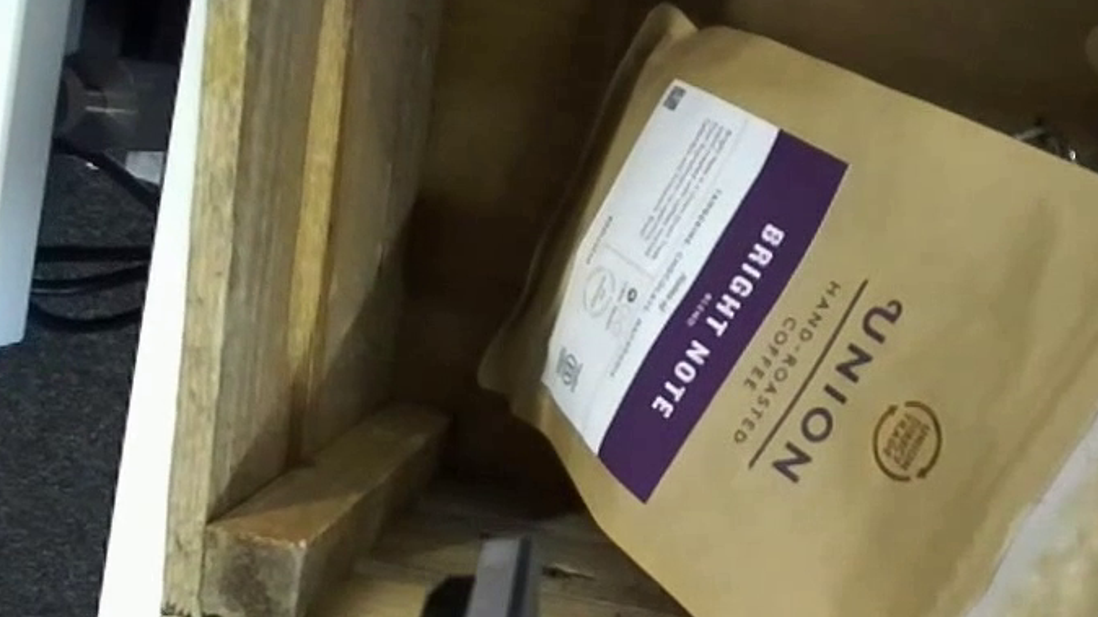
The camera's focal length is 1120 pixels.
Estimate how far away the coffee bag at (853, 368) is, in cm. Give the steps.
Actual size ≈ 12.7 cm
Edges: (683, 608), (1016, 141)
Size in pixels = √((1016 − 683)² + (608 − 141)²) = 574 px
Distance from the camera = focal length × actual size / size in pixels = 1120 × 12.7 / 574 = 24.8 cm
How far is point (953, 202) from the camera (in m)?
0.24
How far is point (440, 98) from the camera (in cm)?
35.6
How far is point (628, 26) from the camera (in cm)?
34.4
